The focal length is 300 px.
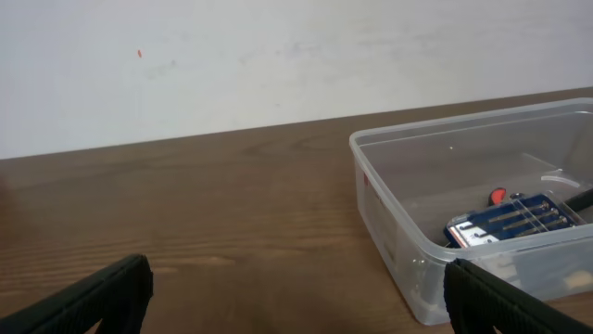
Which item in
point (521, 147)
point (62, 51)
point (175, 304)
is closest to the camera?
point (175, 304)

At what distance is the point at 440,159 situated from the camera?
37.8 centimetres

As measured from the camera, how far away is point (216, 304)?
277 mm

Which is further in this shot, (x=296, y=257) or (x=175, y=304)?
(x=296, y=257)

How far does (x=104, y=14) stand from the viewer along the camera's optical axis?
49.2 cm

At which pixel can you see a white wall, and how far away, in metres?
[277, 56], 0.550 metres

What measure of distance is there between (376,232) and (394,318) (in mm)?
79

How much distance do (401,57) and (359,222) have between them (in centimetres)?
37.4

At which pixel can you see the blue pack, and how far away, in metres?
(510,221), 0.284 metres

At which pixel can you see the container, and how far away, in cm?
(398, 213), 21.7 cm

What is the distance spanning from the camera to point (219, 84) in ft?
1.863

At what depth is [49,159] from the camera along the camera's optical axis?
575mm

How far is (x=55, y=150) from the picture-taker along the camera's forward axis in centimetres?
59.8

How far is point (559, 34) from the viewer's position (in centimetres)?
59.6

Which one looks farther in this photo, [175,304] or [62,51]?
[62,51]

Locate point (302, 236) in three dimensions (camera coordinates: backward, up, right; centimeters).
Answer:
(-34.4, -7.8, 0.4)

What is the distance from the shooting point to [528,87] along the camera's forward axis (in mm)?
646

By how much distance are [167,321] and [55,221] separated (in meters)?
0.265

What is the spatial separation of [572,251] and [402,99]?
46.6 centimetres

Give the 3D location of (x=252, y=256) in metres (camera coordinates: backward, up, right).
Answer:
(-0.325, -0.096, -0.050)
